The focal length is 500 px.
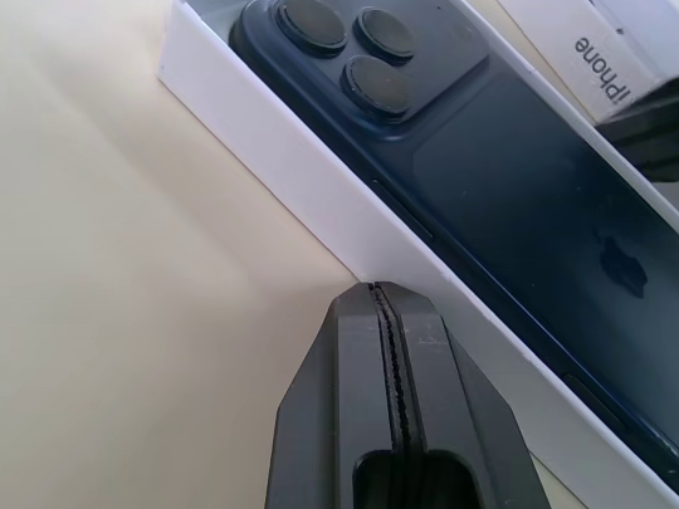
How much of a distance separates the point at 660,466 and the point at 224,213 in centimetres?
9.2

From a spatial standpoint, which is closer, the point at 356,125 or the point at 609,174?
the point at 356,125

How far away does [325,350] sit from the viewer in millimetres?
73

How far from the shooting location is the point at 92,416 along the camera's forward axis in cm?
7.4

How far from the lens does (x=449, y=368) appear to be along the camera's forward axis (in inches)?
2.67

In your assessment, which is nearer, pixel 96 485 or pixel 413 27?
pixel 96 485

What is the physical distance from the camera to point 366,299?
3.35 inches

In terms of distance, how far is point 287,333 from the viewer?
0.10 meters

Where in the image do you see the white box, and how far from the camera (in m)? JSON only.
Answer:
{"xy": [302, 161], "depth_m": 0.094}

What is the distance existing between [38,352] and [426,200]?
0.229 ft

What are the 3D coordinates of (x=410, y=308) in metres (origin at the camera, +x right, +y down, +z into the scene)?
(0.012, 0.009, 0.081)

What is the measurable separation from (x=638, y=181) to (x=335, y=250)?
0.09 meters

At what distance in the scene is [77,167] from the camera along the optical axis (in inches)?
3.59

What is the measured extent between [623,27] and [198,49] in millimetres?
195

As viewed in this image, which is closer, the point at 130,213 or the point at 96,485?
the point at 96,485

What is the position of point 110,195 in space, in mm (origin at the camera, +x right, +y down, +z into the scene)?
(-43, -11, 92)

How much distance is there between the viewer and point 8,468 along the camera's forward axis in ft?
0.22

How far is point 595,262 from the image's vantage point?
106 mm
